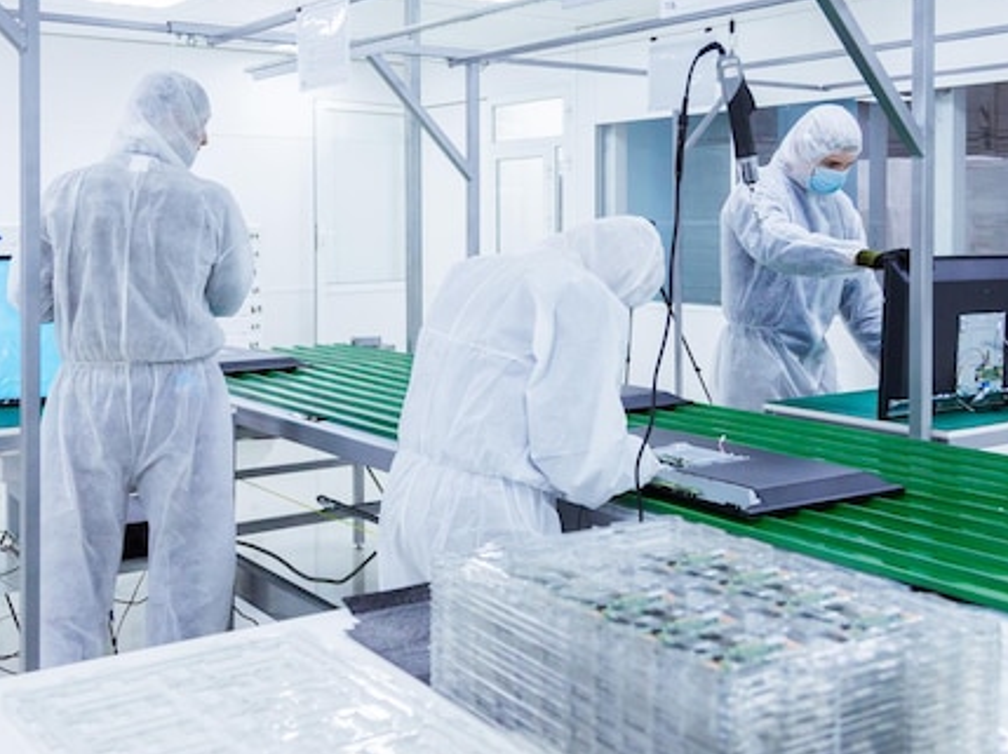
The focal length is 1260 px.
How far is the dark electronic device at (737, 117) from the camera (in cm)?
207.2
